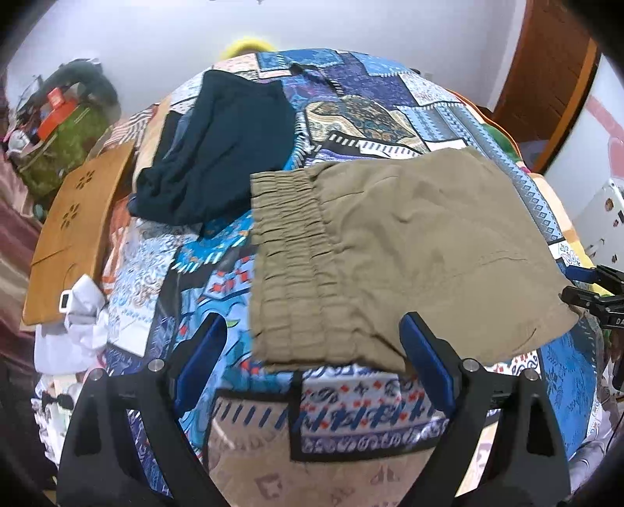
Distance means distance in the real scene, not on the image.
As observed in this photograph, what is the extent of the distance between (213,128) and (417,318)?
398 mm

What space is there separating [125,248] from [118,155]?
1.094 feet

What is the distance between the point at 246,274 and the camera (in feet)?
0.600

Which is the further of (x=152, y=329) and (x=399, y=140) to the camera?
(x=399, y=140)

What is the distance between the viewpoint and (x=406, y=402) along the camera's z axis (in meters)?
0.098

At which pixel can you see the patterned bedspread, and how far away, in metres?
[359,413], 0.099 metres

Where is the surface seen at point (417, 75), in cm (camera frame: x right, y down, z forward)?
(29.1, -48.7, 48.5)

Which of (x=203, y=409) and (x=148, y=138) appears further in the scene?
(x=148, y=138)

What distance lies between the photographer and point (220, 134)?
1.109ft

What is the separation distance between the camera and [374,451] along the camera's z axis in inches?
3.37

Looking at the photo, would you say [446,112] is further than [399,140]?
Yes

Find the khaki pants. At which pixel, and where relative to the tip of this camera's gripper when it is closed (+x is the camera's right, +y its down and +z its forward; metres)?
[394, 254], offset (0.052, -0.033, 0.016)

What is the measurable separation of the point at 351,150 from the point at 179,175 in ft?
0.807

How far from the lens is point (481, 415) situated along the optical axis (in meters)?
0.043

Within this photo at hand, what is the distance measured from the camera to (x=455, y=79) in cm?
133.1

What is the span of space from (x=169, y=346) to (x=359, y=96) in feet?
1.715

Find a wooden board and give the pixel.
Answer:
(78,222)

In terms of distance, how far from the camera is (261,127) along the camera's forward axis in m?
0.362

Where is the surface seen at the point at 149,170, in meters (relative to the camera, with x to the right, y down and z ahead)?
(-0.233, -0.115, 0.270)

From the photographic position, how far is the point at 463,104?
0.429 metres
